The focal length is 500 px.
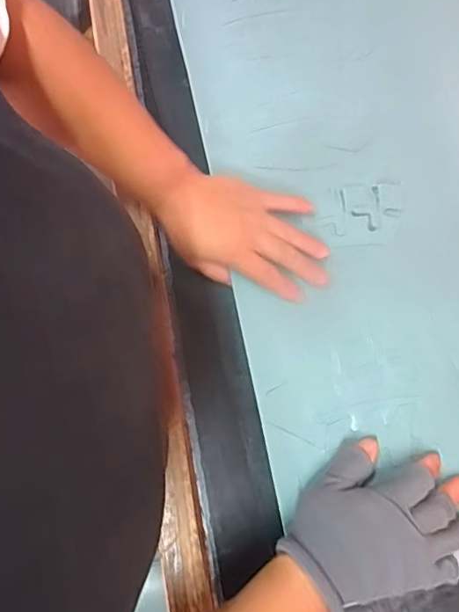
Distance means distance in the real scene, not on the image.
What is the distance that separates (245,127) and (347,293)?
17.9cm

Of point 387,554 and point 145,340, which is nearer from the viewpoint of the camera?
point 145,340

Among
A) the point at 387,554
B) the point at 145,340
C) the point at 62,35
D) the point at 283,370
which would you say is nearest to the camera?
the point at 145,340

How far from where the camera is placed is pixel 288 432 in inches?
17.23

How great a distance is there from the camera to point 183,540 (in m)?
0.435

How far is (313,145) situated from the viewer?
463 millimetres

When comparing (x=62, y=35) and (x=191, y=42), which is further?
(x=191, y=42)

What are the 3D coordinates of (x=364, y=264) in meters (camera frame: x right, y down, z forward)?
(0.117, -0.042, 0.451)

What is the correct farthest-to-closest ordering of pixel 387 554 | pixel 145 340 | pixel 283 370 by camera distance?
1. pixel 283 370
2. pixel 387 554
3. pixel 145 340

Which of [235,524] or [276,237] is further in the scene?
[235,524]

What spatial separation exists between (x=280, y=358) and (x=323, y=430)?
0.065 metres

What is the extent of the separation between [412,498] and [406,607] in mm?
112

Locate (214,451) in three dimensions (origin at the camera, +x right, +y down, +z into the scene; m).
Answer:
(-0.015, 0.121, 0.470)

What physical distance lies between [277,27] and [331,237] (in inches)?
8.83

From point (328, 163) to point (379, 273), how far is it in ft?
0.364

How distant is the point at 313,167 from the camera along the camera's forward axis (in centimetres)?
46.0

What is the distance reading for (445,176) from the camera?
0.467 metres

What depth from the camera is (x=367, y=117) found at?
1.544 ft

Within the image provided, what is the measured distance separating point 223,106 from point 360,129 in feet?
0.433

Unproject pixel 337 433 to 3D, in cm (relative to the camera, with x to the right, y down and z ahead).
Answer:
(8.5, 9.7, 44.3)

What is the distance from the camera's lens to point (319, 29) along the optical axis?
18.75 inches

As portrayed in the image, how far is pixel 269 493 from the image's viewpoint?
0.463 metres

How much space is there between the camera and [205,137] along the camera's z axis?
0.440m
